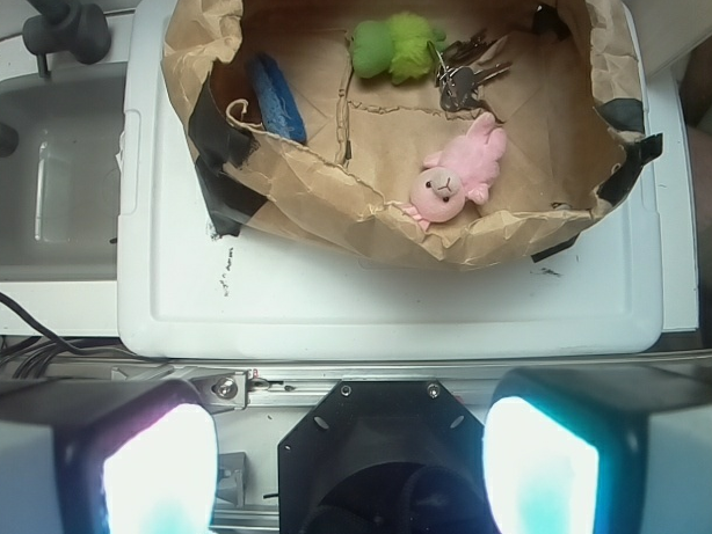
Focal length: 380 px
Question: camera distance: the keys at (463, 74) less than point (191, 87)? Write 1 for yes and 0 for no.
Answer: 0

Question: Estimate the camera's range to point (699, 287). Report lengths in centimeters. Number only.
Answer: 28.9

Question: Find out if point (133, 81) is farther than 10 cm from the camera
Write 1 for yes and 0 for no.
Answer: 1

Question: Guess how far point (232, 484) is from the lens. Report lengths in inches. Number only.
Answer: 10.3

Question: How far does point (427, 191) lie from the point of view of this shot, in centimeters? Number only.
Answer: 25.7

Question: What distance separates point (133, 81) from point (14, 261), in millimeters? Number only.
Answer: 215

